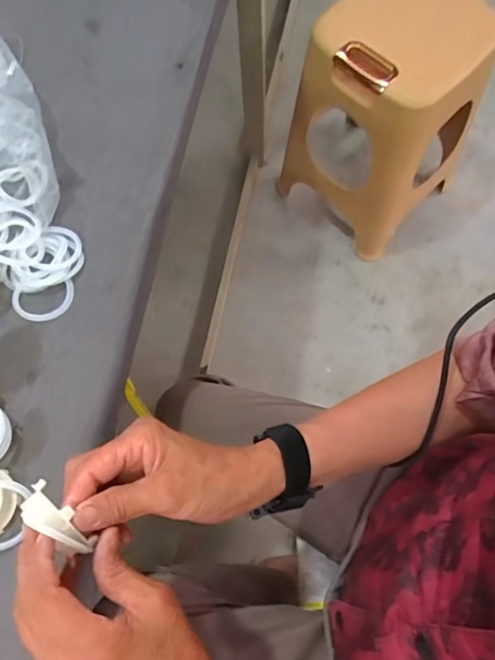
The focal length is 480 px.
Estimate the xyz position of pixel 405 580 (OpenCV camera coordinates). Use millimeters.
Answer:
(109, 173, 324)

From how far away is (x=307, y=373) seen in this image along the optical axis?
4.075ft

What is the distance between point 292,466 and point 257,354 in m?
0.918

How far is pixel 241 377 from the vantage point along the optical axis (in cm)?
128.2

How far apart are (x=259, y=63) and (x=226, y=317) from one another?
598mm

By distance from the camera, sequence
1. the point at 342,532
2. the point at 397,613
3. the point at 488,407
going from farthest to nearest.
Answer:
the point at 342,532
the point at 488,407
the point at 397,613

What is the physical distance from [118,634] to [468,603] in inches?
7.78

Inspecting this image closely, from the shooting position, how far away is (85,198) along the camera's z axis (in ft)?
1.737

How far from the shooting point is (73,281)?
0.492m

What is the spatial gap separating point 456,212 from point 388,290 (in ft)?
1.031

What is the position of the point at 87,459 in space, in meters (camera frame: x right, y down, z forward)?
(-0.109, 0.088, 0.327)

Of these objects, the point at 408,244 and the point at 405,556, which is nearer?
the point at 405,556

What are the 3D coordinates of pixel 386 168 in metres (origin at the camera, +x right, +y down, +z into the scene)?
(0.296, -0.343, 1.045)

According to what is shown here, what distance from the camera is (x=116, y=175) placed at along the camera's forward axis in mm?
542

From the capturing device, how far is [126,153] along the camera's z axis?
551 mm

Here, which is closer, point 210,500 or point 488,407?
point 210,500

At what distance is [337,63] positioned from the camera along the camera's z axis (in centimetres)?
95.1

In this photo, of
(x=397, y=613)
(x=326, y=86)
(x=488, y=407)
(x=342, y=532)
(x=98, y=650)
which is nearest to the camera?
(x=98, y=650)

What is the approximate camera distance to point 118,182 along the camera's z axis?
1.761ft

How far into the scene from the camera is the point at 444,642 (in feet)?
0.853

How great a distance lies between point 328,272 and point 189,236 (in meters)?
0.375

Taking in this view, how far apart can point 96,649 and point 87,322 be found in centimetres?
30.1

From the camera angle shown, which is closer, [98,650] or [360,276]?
[98,650]
